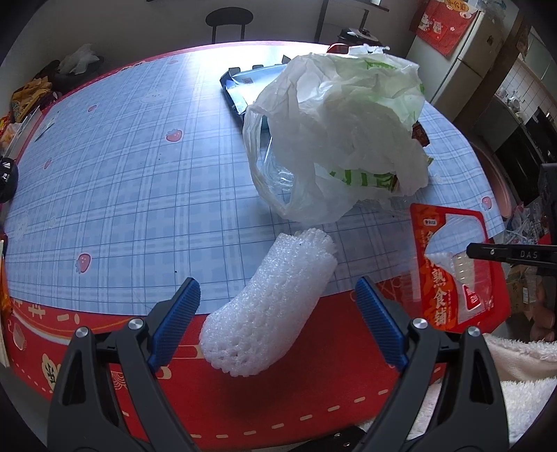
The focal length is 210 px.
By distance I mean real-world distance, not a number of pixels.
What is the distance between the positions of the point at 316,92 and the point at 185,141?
186 mm

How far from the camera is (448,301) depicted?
0.444ft

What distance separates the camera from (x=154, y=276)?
0.179 m

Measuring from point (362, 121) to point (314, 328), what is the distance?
182 mm

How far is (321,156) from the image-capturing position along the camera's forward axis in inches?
6.60

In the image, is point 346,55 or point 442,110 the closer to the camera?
point 346,55

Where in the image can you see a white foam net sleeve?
[267,309]

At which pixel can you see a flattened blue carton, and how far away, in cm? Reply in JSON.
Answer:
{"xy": [244, 87], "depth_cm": 28.4}

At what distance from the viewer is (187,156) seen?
24.1 cm

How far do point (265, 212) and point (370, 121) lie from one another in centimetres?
13.4

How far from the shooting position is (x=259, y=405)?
140mm

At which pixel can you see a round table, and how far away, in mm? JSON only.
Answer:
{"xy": [104, 173], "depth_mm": 220}

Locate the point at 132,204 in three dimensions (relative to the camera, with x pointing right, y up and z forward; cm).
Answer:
(-17.1, 2.1, 20.6)

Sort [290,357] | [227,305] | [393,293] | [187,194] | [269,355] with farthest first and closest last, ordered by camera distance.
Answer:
[187,194]
[393,293]
[290,357]
[227,305]
[269,355]

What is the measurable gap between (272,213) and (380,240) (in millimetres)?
123

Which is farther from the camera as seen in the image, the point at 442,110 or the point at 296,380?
the point at 442,110

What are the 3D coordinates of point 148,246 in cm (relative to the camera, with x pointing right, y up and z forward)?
(-13.4, -2.5, 19.0)

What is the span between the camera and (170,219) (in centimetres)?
20.5

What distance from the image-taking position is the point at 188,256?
19.1cm

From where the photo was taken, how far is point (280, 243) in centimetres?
15.2
